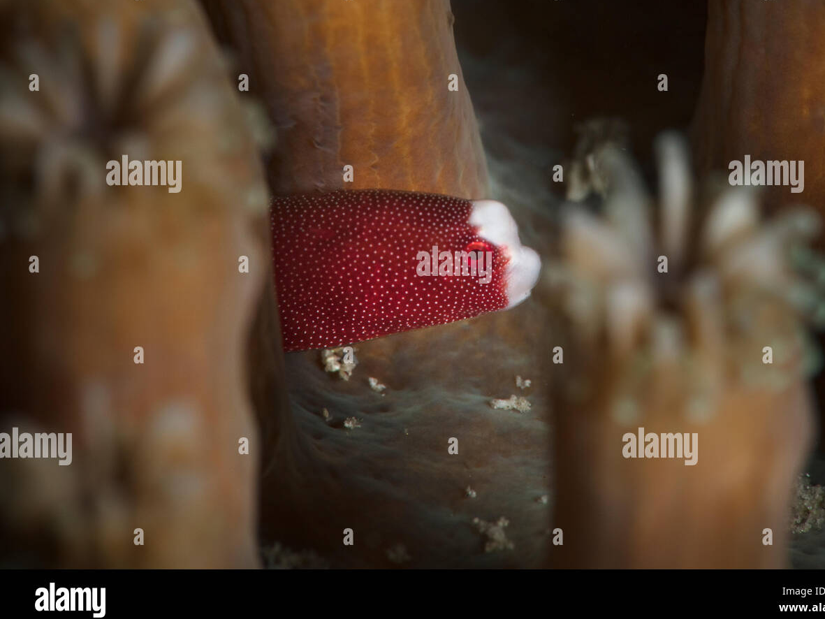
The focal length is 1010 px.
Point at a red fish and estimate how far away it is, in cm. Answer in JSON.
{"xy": [390, 263], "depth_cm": 5.3}
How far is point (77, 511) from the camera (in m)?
0.033
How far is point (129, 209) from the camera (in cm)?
3.4
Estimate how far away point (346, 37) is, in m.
0.056
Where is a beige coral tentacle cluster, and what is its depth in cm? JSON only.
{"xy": [698, 280], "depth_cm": 3.4}
